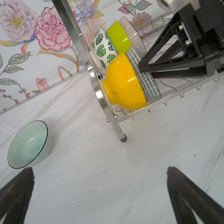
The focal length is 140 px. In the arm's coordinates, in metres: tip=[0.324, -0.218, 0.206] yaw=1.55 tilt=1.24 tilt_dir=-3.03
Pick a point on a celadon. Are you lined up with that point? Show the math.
Celadon: pixel (28, 145)
Where the gripper would land if lowered vertically: (142, 210)
Offset right in the image ≈ -0.276 m
Offset up in the image ≈ 0.146 m
Image right, in the arm's axes = (cos(yaw), sin(yaw)) = (cos(1.55), sin(1.55)) = (0.021, 1.000)
Image up, in the arm's axes = (-sin(yaw), cos(yaw)) = (-1.000, 0.021)
Move = offset right · image right + offset up · image up = -0.276 · (0.021, 1.000) + 0.146 · (-1.000, 0.021) = (-0.152, -0.273) m
Goal = tip + move = (0.324, -0.218) + (-0.152, -0.273) = (0.172, -0.491) m
Length of the move = √((-0.152)² + (-0.273)²) = 0.312 m
Lined up (within 0.02 m)? 0.312 ≥ 0.02, so no
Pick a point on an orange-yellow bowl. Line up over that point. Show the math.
Orange-yellow bowl: pixel (123, 83)
Where the gripper would land if lowered vertically: (142, 210)
Offset right in the image ≈ 0.019 m (as if seen from straight overhead; perspective puts the point's pixel left of the landing spot)
Offset up in the image ≈ 0.146 m
Image right, in the arm's axes = (cos(yaw), sin(yaw)) = (cos(1.55), sin(1.55)) = (0.021, 1.000)
Image up, in the arm's axes = (-sin(yaw), cos(yaw)) = (-1.000, 0.021)
Move = offset right · image right + offset up · image up = 0.019 · (0.021, 1.000) + 0.146 · (-1.000, 0.021) = (-0.146, 0.022) m
Goal = tip + move = (0.324, -0.218) + (-0.146, 0.022) = (0.178, -0.196) m
Length of the move = √((-0.146)² + 0.022²) = 0.148 m
Lined up before the move (within 0.02 m)? 0.148 ≥ 0.02, so no
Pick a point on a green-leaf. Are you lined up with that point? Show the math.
Green-leaf: pixel (100, 48)
Where the gripper would land if lowered vertically: (142, 210)
Offset right in the image ≈ -0.016 m
Offset up in the image ≈ 0.267 m
Image right, in the arm's axes = (cos(yaw), sin(yaw)) = (cos(1.55), sin(1.55)) = (0.021, 1.000)
Image up, in the arm's axes = (-sin(yaw), cos(yaw)) = (-1.000, 0.021)
Move = offset right · image right + offset up · image up = -0.016 · (0.021, 1.000) + 0.267 · (-1.000, 0.021) = (-0.267, -0.010) m
Goal = tip + move = (0.324, -0.218) + (-0.267, -0.010) = (0.057, -0.228) m
Length of the move = √((-0.267)² + (-0.010)²) = 0.267 m
Lined up (within 0.02 m)? 0.267 ≥ 0.02, so no
